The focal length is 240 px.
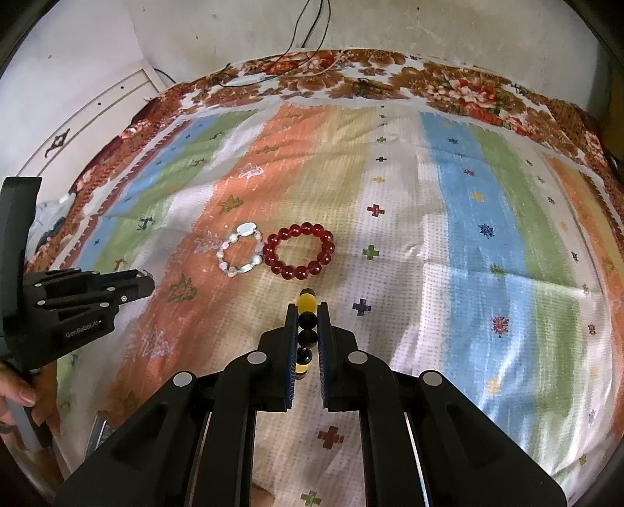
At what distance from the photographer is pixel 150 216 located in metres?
0.322

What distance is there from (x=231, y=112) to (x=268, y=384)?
653mm

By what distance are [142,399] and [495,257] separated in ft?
1.328

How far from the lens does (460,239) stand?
22.5 cm

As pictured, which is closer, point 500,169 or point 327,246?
point 327,246

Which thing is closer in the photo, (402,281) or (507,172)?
(402,281)

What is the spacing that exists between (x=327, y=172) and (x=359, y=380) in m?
0.296

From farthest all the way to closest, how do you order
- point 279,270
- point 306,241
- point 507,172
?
point 507,172 > point 306,241 > point 279,270

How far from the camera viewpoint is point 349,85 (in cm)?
53.1

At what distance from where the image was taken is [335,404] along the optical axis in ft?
0.210

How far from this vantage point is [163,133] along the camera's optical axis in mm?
554

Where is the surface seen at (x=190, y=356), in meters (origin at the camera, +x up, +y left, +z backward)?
(-0.096, 0.115, -0.193)

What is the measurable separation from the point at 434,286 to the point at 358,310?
7.7cm

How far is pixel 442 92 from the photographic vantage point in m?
0.478

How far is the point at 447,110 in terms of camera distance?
427 millimetres

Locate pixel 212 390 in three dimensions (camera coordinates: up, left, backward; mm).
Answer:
(-43, 31, -62)

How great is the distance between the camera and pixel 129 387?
171 mm
